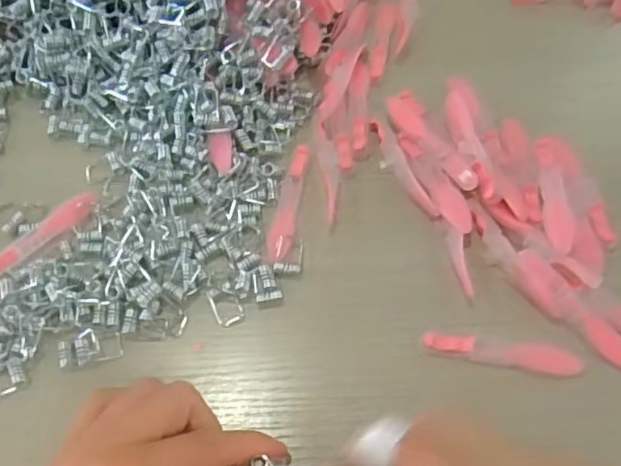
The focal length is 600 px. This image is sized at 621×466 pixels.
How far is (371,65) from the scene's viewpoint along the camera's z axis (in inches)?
15.99

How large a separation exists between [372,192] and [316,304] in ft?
0.259

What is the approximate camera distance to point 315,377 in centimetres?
30.4

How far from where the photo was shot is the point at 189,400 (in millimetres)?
256

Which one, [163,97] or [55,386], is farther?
[163,97]

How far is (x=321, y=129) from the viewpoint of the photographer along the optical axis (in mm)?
372

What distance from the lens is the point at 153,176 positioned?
0.354m

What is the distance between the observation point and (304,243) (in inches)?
13.33

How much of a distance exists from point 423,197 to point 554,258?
7.6cm

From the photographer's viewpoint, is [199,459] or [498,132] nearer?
[199,459]

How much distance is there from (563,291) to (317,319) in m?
0.127

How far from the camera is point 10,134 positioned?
0.375 metres

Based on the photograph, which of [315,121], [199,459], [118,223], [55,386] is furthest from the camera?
[315,121]

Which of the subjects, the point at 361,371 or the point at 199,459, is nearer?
the point at 199,459

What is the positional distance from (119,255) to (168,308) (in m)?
0.042

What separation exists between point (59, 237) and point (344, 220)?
16.2 centimetres

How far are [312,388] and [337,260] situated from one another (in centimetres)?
7.3

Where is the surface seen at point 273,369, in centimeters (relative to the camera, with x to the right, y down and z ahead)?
(-1.9, 7.0, 30.6)

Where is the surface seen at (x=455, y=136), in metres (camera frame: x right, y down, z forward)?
(0.086, -0.057, 0.363)

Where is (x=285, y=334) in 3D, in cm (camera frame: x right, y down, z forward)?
(-1.3, 5.4, 31.5)

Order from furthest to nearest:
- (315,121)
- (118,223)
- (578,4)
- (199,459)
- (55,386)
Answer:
(578,4), (315,121), (118,223), (55,386), (199,459)

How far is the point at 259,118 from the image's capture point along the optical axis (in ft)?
1.210

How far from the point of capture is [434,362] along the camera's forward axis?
0.303 meters
